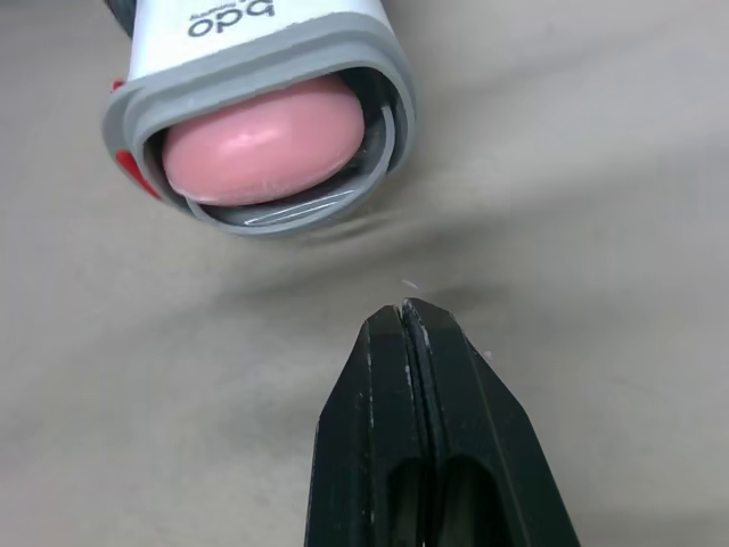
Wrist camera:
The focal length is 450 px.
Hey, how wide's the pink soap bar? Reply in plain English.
For the pink soap bar, the width is 0.022m.

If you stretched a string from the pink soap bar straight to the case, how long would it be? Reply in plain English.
The segment joining the pink soap bar and the case has a length of 0.015m.

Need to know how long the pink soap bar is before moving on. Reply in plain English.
The longest measurement of the pink soap bar is around 0.048m.

